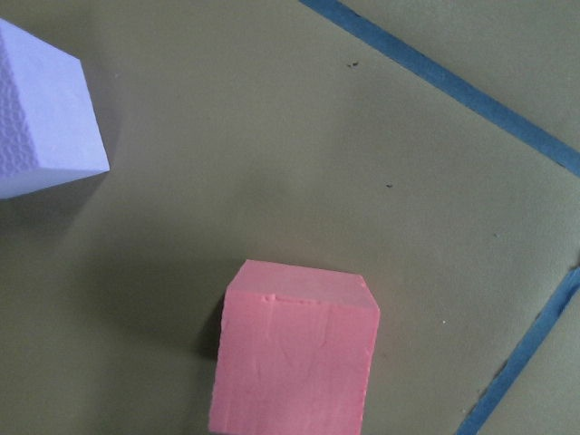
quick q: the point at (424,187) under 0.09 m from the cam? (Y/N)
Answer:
N
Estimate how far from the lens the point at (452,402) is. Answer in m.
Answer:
Close to 0.229 m.
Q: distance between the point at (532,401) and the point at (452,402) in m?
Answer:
It's about 0.043 m.
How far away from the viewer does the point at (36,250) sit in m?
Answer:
The camera is 0.229 m from the point at (36,250).
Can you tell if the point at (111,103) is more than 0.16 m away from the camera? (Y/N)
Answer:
Y
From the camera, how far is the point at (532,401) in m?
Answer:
About 0.228 m from the camera.
